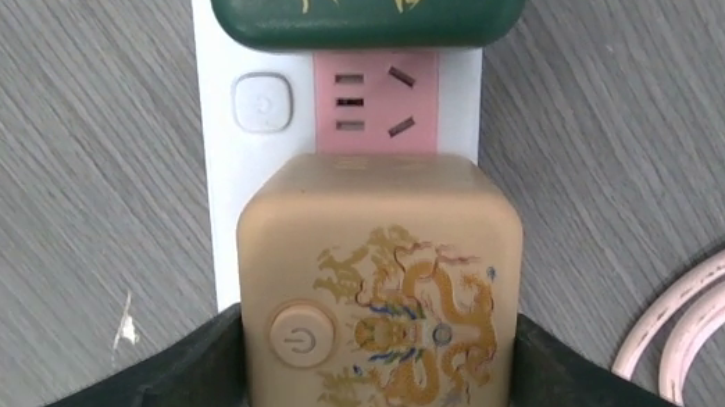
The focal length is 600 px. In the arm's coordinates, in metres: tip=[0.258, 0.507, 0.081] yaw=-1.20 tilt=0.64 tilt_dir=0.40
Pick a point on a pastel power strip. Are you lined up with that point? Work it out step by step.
Pastel power strip: at (257, 85)
Going straight down, the gripper lands at: (377, 321)
Offset right in the picture ≈ -0.034 m
Offset up in the picture ≈ 0.057 m
Picture right, in the arm's axes = (cos(yaw), sin(yaw)) = (cos(-1.20), sin(-1.20)) = (0.362, -0.932)
Picture up, in the arm's axes = (-sin(yaw), cos(yaw)) = (0.932, 0.362)
Move = offset right × picture right + offset up × picture up = -0.034 × (0.362, -0.932) + 0.057 × (0.932, 0.362) = (0.041, 0.052) m
Target = tip + move = (0.258, 0.507) + (0.041, 0.052) = (0.299, 0.559) m
Distance to move = √(0.041² + 0.052²) = 0.066 m
Lined up (within 0.02 m)? 0.066 ≥ 0.02, so no
